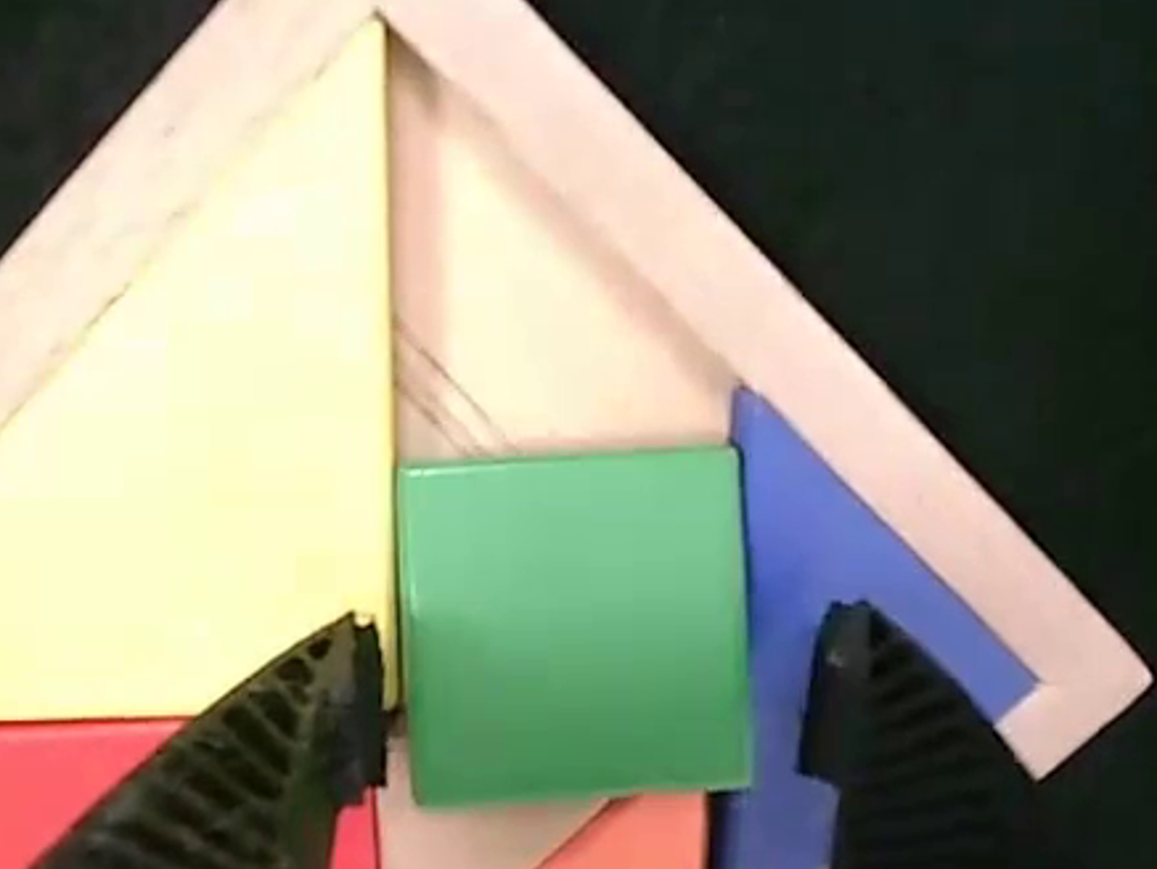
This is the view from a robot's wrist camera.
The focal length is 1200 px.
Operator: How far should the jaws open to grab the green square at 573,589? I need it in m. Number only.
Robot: 0.036
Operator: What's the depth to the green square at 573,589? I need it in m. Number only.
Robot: 0.125
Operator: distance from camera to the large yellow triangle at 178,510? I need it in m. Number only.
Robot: 0.123
